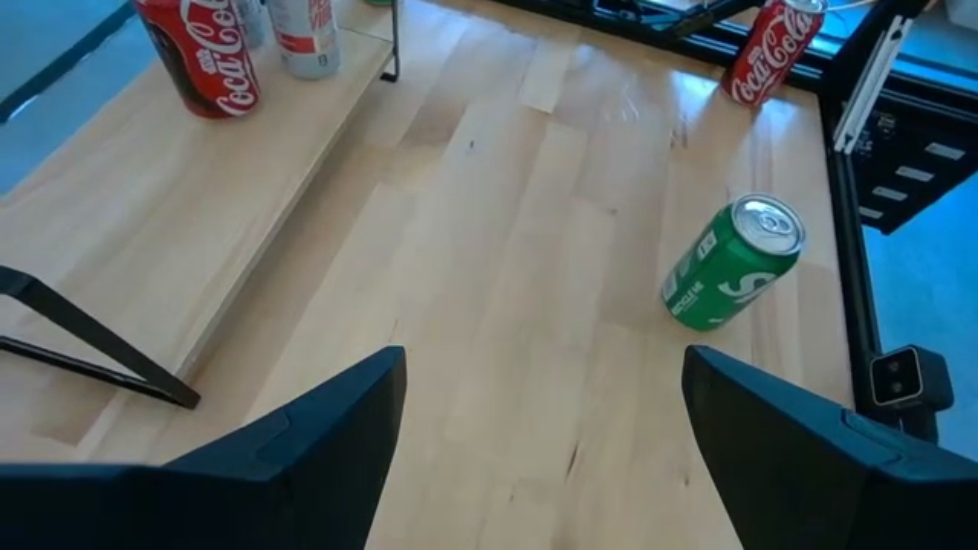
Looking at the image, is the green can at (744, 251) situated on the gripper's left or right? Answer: right
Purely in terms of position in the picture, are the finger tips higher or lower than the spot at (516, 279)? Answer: lower
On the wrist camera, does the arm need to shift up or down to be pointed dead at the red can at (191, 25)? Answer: up
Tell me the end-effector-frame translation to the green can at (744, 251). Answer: right: 16.6 cm, down: 4.4 cm, forward: 23.6 cm
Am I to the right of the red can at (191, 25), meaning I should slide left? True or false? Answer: true
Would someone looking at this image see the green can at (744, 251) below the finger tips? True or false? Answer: false
